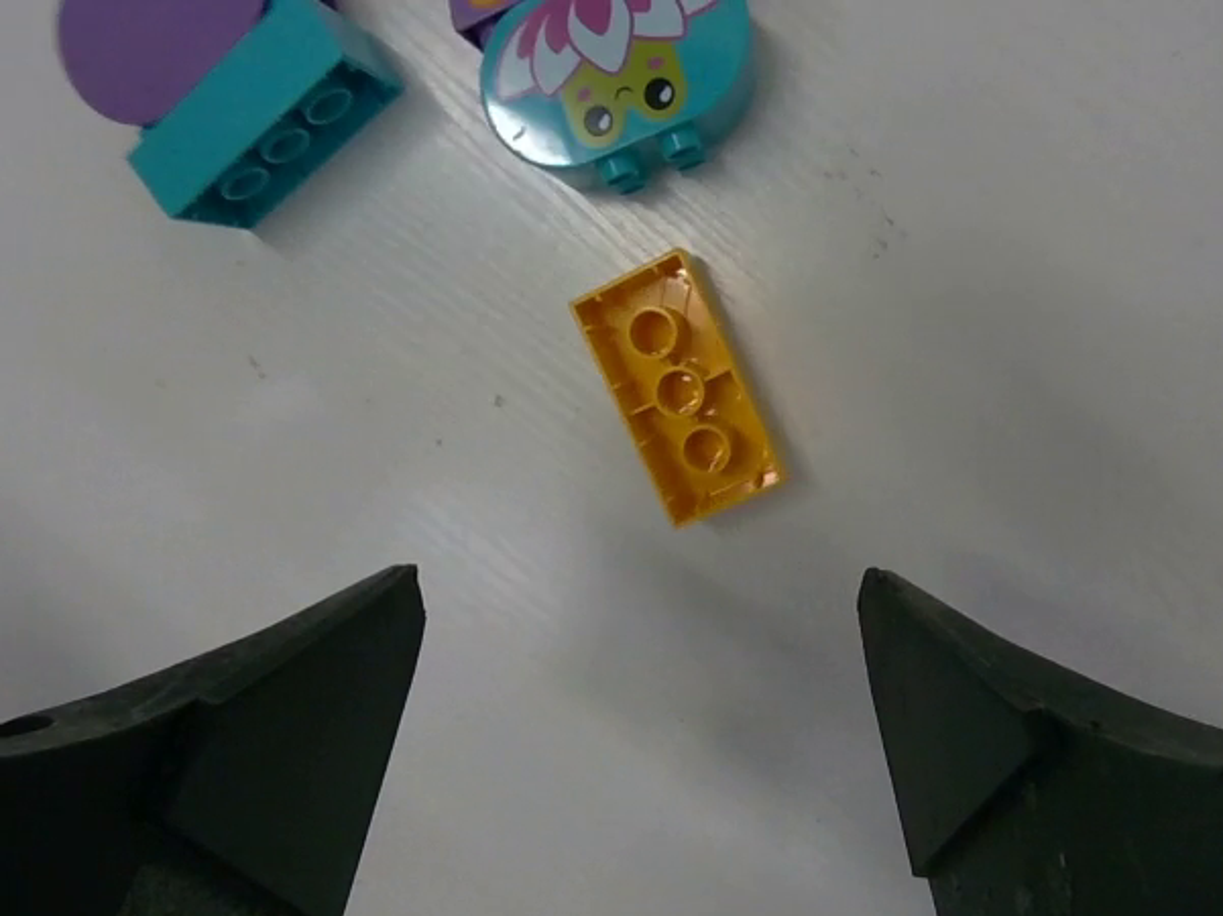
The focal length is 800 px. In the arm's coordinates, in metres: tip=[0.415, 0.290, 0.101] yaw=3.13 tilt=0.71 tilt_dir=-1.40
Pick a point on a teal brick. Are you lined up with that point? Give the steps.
Teal brick: at (306, 80)
Spot straight below the gripper: (683, 518)
Gap right in the picture ≈ -0.089 m
Gap up in the picture ≈ 0.105 m
Picture right, in the arm's axes = (cos(yaw), sin(yaw)) = (cos(3.13), sin(3.13)) = (-1.000, 0.012)
Picture up, in the arm's axes = (-sin(yaw), cos(yaw)) = (-0.012, -1.000)
Move = gap right * picture right + gap up * picture up = -0.089 * (-1.000, 0.012) + 0.105 * (-0.012, -1.000) = (0.088, -0.106) m
Goal = tip + move = (0.415, 0.290) + (0.088, -0.106) = (0.503, 0.184) m
Length of the move = sqrt(0.088^2 + (-0.106)^2) = 0.138 m
Lined up (within 0.02 m)? 0.138 >= 0.02, so no
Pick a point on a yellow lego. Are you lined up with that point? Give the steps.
Yellow lego: at (654, 330)
Spot straight below the gripper: (683, 518)
Gap right in the picture ≈ -0.008 m
Gap up in the picture ≈ 0.047 m
Picture right, in the arm's axes = (cos(yaw), sin(yaw)) = (cos(3.13), sin(3.13)) = (-1.000, 0.012)
Picture up, in the arm's axes = (-sin(yaw), cos(yaw)) = (-0.012, -1.000)
Move = gap right * picture right + gap up * picture up = -0.008 * (-1.000, 0.012) + 0.047 * (-0.012, -1.000) = (0.007, -0.047) m
Goal = tip + move = (0.415, 0.290) + (0.007, -0.047) = (0.422, 0.243) m
Length of the move = sqrt(0.007^2 + (-0.047)^2) = 0.048 m
Lined up (within 0.02 m)? 0.048 >= 0.02, so no
